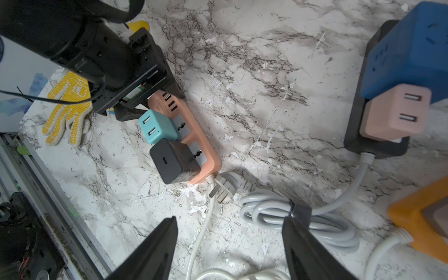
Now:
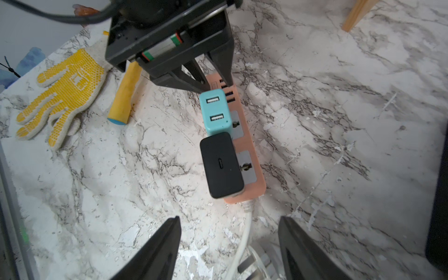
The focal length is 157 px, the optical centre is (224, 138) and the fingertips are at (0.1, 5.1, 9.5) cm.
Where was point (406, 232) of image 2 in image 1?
[335, 135]
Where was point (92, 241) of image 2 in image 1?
[120, 200]
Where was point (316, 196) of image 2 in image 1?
[270, 127]
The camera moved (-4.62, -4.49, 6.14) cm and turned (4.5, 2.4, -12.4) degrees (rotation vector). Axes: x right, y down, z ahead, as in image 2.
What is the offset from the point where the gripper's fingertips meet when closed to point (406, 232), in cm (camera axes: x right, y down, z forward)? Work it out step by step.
Same point in image 1: (335, 135)
Lens distortion: small
Without the rotation = (335, 135) rotated by (-4.5, -2.4, 12.4) degrees = (323, 170)
Parallax in x = 323 − 406 = -83 px
Pixels from centre = 323 − 224 = 99 px
Depth = (focal length × move right − pixels from centre × move ahead) / parallax = (157 × (-4.62) − 99 × 6.14) / (-83) = (-725.34 − 607.86) / (-83) = -1333.2 / (-83) = 16.1 cm
Right of the camera ≈ 18.7 cm
Down from the camera ≈ 9.1 cm
From the fingertips = (right, down, depth) − fingertips = (18.7, 9.1, 16.1) − (0.1, 5.1, 9.5) = (18.6, 4.0, 6.6) cm
Would closing now pinch that exact spot? no
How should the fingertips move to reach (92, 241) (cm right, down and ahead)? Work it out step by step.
Same point in image 1: (120, 200)
Lens distortion: small
Without the rotation = (120, 200) rotated by (-4.5, -2.4, 12.4) degrees = (94, 190)
Parallax in y = 190 − 241 = -51 px
Pixels from centre = 190 − 138 = 52 px
Depth = (focal length × move down − pixels from centre × move ahead) / parallax = (157 × (-4.49) − 52 × 6.14) / (-51) = (-704.93 − 319.28) / (-51) = -1024.21 / (-51) = 20.1 cm
Right of the camera ≈ -17.0 cm
Down from the camera ≈ 12.3 cm
From the fingertips = (right, down, depth) − fingertips = (-17.0, 12.3, 20.1) − (0.1, 5.1, 9.5) = (-17.1, 7.2, 10.6) cm
Would closing now pinch that exact spot? no
